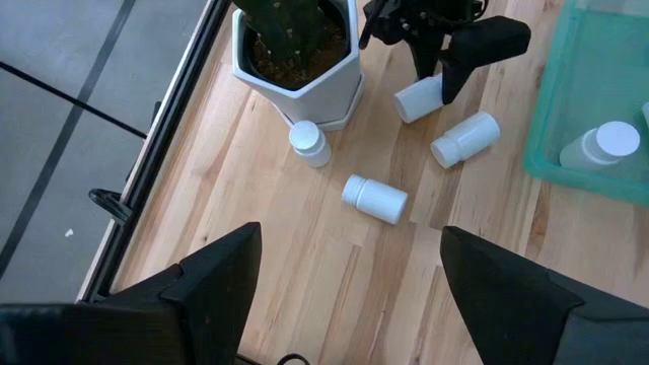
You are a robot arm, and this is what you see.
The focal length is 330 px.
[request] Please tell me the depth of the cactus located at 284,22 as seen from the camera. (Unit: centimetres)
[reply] approximately 28.1 centimetres
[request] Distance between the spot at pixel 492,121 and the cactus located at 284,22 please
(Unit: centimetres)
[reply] approximately 25.0 centimetres
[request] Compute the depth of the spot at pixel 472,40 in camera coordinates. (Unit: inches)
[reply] approximately 11.2 inches
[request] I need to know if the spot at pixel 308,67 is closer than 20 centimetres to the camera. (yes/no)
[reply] no
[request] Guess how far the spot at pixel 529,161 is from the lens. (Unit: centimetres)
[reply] approximately 38.6 centimetres
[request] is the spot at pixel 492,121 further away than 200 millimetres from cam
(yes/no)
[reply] yes
